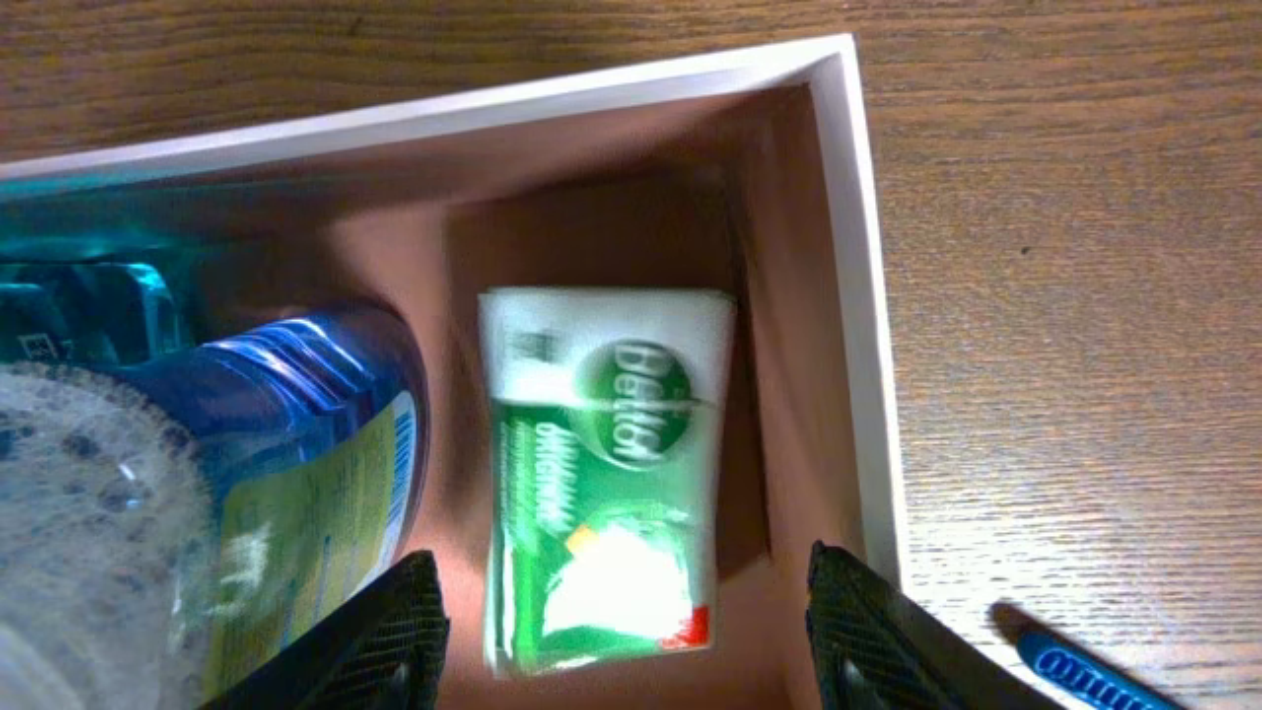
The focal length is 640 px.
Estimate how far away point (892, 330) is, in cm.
17.5
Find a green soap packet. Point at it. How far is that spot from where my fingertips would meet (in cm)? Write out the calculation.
Where the fingertips would meet: pixel (626, 583), depth ~ 9.5 cm
Green soap packet: pixel (606, 357), depth ~ 14.4 cm
Forward = object depth - fingertip depth = 14.4 - 9.5 = 4.9 cm
Right of the fingertips ~ -0.5 cm
Down from the fingertips ~ -3.3 cm
Distance = sqrt(forward**2 + right**2 + down**2) = sqrt(4.9**2 + (-0.5)**2 + (-3.3)**2) = 5.9 cm
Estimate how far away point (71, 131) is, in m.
0.162
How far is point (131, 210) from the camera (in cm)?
10.9
